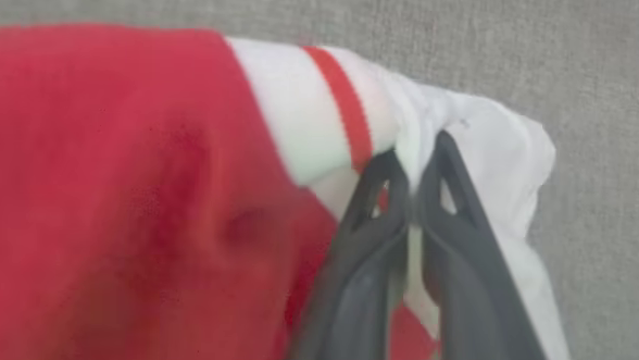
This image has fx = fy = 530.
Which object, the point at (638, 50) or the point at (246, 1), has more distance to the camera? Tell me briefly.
The point at (638, 50).
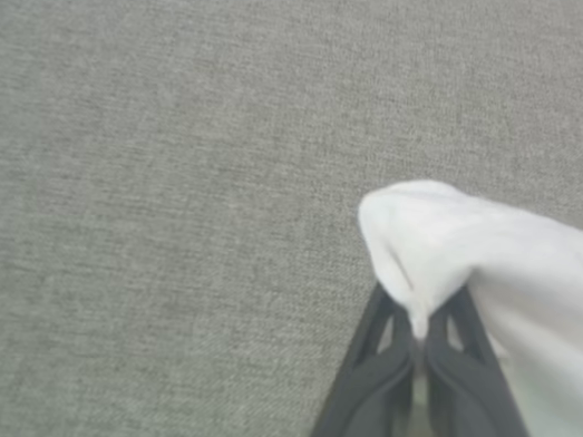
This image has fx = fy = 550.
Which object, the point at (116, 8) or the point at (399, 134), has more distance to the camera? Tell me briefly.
The point at (116, 8).
